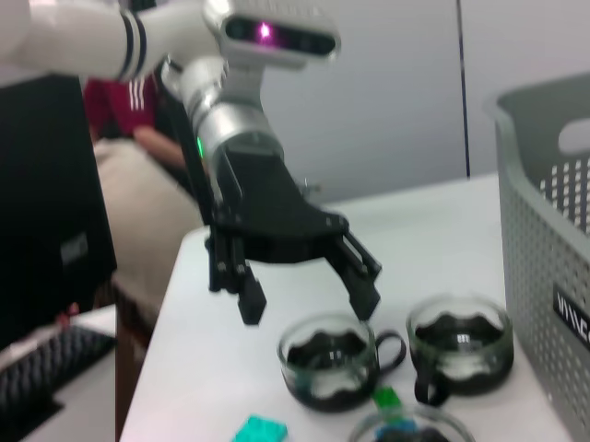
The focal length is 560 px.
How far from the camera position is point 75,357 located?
0.843 metres

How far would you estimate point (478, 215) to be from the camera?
65.8 cm

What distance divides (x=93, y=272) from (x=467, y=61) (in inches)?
25.46

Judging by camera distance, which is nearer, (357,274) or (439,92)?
(357,274)

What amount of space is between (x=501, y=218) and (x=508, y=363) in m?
0.103

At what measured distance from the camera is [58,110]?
76.7cm

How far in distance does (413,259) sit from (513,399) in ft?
0.715

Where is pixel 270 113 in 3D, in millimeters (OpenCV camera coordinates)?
(-44, -164, 825)

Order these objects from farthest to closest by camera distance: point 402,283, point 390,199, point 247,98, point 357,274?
point 390,199 → point 402,283 → point 247,98 → point 357,274

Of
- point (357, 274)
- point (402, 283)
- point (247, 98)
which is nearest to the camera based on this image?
point (357, 274)

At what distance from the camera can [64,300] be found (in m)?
0.851

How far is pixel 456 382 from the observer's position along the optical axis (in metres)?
0.391

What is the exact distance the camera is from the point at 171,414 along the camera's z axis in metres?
0.447

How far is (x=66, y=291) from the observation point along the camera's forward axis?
85.2 centimetres

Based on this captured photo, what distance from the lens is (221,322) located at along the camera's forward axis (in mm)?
552

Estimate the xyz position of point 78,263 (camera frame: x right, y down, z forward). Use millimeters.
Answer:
(-339, 60, 861)

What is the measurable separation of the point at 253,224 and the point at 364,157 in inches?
21.05

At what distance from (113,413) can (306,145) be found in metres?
0.463

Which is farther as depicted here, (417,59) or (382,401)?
(417,59)

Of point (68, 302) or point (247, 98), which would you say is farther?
point (68, 302)

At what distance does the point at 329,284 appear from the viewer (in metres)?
0.579

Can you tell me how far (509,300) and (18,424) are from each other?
66.1 centimetres

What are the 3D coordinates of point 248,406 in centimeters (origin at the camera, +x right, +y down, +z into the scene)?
(-4.1, 14.3, 43.9)
